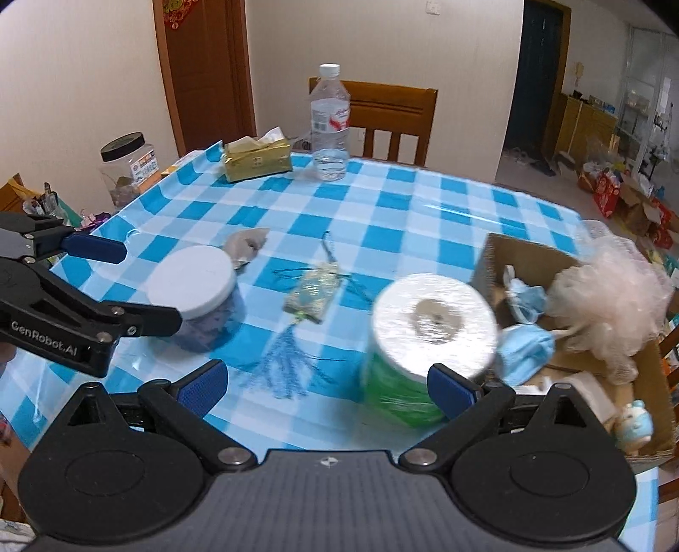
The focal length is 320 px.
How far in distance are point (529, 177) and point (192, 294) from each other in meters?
3.036

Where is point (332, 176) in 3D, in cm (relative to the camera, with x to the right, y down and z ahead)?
(0.5, -21.5, 56.1)

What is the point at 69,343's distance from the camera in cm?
9.3

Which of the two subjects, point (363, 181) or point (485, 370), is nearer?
point (485, 370)

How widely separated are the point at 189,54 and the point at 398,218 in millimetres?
2154

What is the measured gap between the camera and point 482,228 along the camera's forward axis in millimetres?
467

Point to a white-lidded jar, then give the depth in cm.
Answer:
(195, 293), 28.1 cm

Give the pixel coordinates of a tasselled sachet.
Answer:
(312,293)

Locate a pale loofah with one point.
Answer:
[611, 306]

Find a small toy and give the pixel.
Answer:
(637, 425)

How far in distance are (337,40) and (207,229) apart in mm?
1802

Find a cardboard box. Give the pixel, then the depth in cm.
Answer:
[518,255], 32.9 cm

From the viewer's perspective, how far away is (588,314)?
242 mm

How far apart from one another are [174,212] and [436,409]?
0.523 m

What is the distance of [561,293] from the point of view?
0.274 metres

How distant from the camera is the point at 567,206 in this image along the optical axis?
2.044 meters

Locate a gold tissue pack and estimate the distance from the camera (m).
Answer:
[257, 159], 0.560 m

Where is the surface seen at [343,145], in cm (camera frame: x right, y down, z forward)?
(2.3, -26.1, 52.4)

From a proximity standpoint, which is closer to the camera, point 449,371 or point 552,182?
point 449,371

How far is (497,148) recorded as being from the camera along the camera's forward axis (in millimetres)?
1718

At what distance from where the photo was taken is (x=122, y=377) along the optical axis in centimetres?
28.8

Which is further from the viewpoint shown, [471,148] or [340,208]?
[471,148]

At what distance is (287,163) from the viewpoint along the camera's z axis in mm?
584
